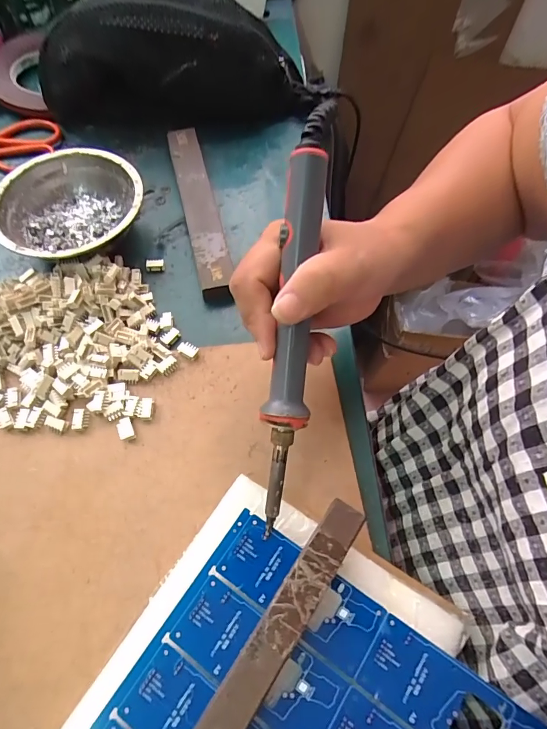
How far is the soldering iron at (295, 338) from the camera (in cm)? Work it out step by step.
Opposite edges: (309, 116), (275, 521)
Actual span parallel to the image plane ≈ 21.7 cm
Span in the image = √((309 − 275)² + (521 − 116)²) = 406 px
Focal length ≈ 400 px
Depth = focal length × actual span ÷ span in the image = 400 × 21.7 ÷ 406 = 21.4 cm
